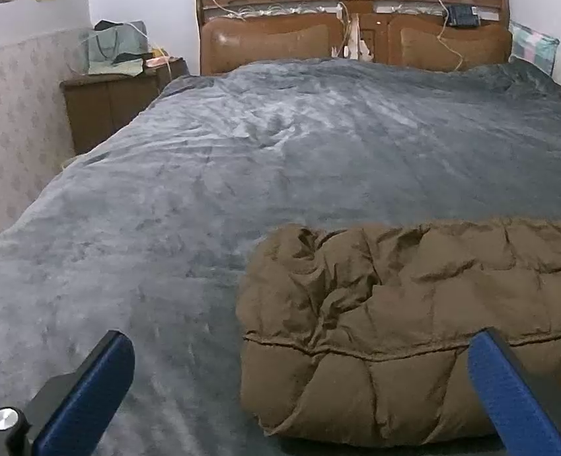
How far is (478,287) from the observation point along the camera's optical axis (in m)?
0.362

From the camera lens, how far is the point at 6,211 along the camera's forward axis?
1.526 m

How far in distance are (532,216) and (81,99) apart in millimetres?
2110

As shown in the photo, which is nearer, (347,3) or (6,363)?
(6,363)

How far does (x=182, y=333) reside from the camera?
46.2 cm

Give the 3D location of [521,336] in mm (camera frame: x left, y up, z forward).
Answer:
(-212, -97, 307)

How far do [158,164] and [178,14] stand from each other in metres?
1.589

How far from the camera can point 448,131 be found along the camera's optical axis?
110.6 cm

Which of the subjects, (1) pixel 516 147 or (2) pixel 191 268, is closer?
(2) pixel 191 268

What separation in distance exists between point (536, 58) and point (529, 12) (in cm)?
30.8

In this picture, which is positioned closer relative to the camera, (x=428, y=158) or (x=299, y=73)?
(x=428, y=158)

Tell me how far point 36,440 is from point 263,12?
2307 mm

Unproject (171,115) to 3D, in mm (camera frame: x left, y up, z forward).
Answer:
(380, 386, 1341)

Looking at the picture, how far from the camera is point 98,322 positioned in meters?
0.474

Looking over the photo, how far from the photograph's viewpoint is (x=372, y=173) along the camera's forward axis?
86.5cm

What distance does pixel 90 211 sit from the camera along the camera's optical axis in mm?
747

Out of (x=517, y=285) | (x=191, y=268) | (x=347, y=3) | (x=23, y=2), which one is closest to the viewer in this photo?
(x=517, y=285)

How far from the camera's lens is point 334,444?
0.330m

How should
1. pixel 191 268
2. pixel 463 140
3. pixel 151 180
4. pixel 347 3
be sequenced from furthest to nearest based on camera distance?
pixel 347 3 → pixel 463 140 → pixel 151 180 → pixel 191 268

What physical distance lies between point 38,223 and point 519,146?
1.212 metres

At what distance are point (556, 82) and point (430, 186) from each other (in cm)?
134.4

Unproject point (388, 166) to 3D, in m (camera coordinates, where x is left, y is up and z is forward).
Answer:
(-0.245, 0.139, 0.894)

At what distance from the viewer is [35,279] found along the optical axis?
55.1 centimetres
